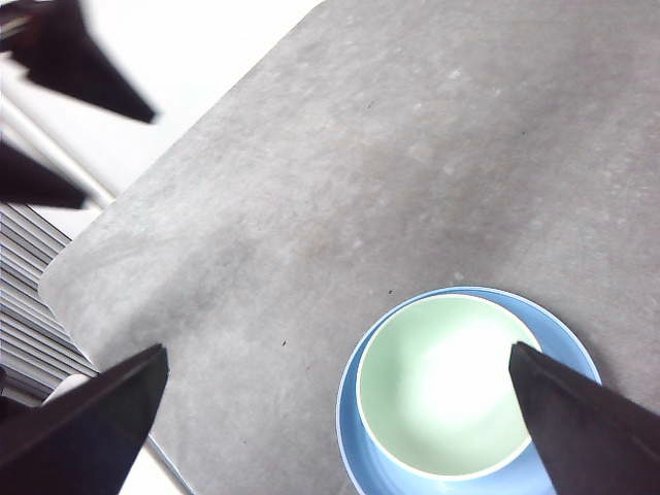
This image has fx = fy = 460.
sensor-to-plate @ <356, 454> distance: 366 mm
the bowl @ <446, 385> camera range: 386 mm
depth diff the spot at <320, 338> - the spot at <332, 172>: -151 mm
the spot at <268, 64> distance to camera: 879 mm
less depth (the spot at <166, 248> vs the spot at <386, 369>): the spot at <386, 369>
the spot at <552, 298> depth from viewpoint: 397 mm
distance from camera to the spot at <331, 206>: 575 mm
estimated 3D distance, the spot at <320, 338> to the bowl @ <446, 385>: 135 mm
